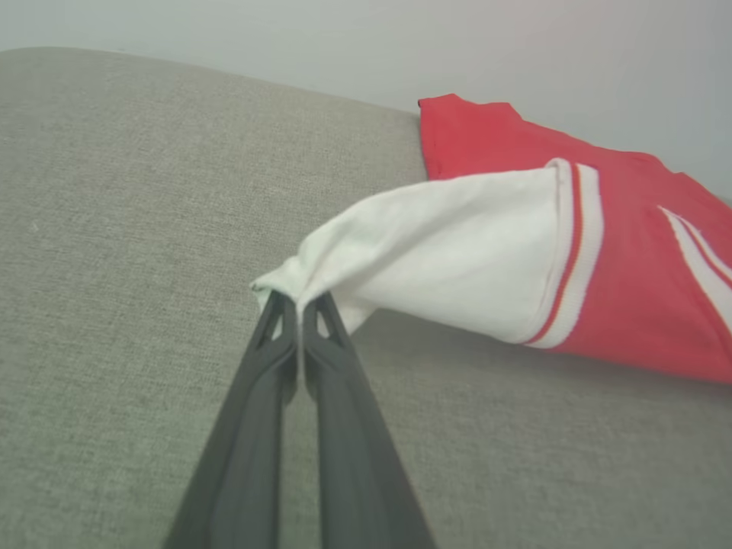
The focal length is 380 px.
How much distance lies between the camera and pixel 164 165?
21.2 centimetres

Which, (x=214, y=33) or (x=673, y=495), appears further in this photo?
(x=214, y=33)

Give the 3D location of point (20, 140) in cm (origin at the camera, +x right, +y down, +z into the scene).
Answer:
(-21.4, -8.4, 19.8)

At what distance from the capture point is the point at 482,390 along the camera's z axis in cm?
17.0

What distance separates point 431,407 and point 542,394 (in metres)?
0.06

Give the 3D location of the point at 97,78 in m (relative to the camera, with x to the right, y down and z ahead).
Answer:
(-0.224, -0.164, 0.275)

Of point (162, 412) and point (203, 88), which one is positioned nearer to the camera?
point (162, 412)

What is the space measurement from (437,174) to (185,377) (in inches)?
8.53

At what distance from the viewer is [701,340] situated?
0.16 meters

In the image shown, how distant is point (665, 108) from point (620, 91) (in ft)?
0.26

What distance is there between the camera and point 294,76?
0.50 meters

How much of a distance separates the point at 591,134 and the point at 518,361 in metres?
0.54

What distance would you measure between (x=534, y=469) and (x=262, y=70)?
538 mm

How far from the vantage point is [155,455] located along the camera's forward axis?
12.1cm

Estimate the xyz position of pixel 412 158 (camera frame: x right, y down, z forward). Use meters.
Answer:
(0.035, -0.090, 0.292)

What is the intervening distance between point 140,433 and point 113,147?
7.19 inches

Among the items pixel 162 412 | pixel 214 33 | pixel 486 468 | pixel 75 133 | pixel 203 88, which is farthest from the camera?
pixel 214 33

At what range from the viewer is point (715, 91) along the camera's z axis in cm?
53.9

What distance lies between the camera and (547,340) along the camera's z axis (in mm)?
141

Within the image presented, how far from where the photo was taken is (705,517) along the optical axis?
0.17 metres

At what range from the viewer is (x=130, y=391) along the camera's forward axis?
0.13m

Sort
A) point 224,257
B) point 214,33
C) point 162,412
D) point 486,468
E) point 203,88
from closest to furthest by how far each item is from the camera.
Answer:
1. point 162,412
2. point 486,468
3. point 224,257
4. point 203,88
5. point 214,33

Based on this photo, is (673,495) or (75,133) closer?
(673,495)
